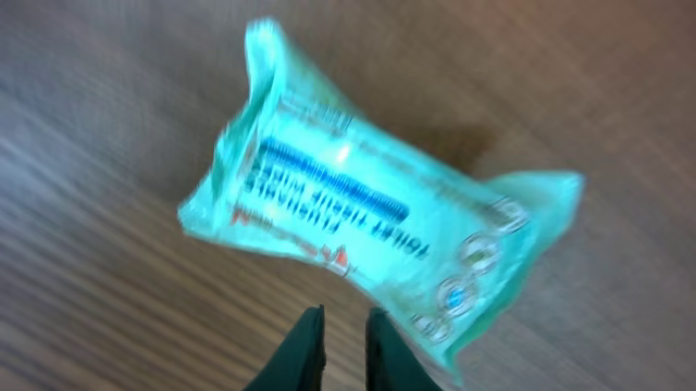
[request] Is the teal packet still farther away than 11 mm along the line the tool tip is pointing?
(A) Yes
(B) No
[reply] A
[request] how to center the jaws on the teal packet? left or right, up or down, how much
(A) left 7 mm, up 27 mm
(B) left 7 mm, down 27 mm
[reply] A
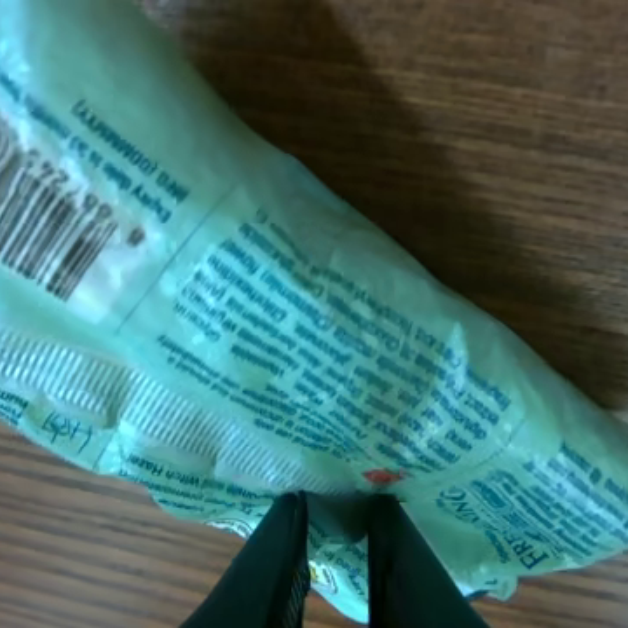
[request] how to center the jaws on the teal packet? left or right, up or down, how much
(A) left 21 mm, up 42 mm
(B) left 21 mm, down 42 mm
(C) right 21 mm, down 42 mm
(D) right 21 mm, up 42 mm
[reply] A
